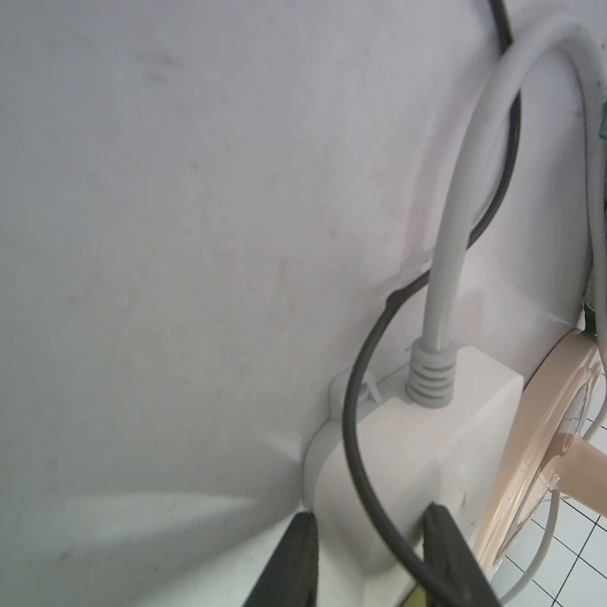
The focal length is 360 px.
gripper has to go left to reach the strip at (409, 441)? no
